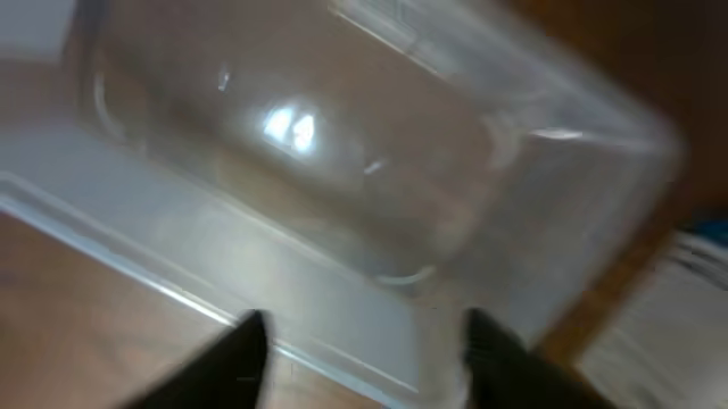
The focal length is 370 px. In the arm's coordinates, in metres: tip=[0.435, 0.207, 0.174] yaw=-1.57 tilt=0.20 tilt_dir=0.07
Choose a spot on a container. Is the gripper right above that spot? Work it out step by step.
Container: pixel (353, 165)
Going straight down, the gripper lands at: (365, 193)
Offset right in the picture ≈ -0.009 m
Offset up in the picture ≈ 0.021 m
Picture right, in the arm's axes = (cos(yaw), sin(yaw)) = (cos(-1.57), sin(-1.57)) = (0.001, -1.000)
Picture up, in the arm's axes = (-sin(yaw), cos(yaw)) = (1.000, 0.001)
Move = offset right × picture right + offset up × picture up = -0.009 × (0.001, -1.000) + 0.021 × (1.000, 0.001) = (0.021, 0.009) m
Target = tip + move = (0.435, 0.207) + (0.021, 0.009) = (0.456, 0.216) m
Length of the move = √(0.021² + 0.009²) = 0.023 m
Lined up (within 0.02 m)? 0.023 ≥ 0.02, so no
